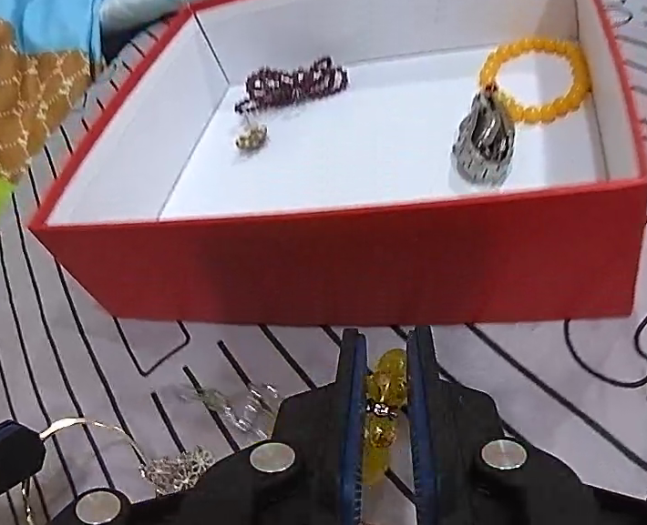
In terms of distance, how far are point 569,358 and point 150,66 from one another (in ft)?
0.83

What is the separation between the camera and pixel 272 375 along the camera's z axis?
0.21m

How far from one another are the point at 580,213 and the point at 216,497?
4.58 inches

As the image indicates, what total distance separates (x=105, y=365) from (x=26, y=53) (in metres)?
0.41

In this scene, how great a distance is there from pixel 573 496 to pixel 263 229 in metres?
0.13

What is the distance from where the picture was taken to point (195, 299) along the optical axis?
0.22m

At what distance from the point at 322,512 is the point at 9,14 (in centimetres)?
57.8

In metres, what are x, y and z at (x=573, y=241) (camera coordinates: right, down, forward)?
(0.070, -0.005, 0.148)

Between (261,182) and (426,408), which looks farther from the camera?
(261,182)

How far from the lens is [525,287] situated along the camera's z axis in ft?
0.56

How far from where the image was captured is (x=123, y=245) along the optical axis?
0.20 meters

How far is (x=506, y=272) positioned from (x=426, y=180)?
0.295ft

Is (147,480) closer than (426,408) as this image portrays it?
No

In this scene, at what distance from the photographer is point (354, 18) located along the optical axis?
300 millimetres

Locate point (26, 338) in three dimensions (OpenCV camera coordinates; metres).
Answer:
(-0.161, 0.044, 0.274)

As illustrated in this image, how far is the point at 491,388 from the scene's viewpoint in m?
0.18

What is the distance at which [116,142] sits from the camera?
266 mm

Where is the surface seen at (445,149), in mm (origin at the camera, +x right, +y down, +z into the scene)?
(56, -52, 255)

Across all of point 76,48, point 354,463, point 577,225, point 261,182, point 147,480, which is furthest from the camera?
point 76,48

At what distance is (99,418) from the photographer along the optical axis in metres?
0.23

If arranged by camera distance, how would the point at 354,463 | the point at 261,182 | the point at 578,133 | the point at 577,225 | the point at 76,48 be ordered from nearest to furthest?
the point at 354,463
the point at 577,225
the point at 578,133
the point at 261,182
the point at 76,48

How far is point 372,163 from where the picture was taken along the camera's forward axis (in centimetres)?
26.6

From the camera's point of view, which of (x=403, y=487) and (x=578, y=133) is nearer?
(x=403, y=487)
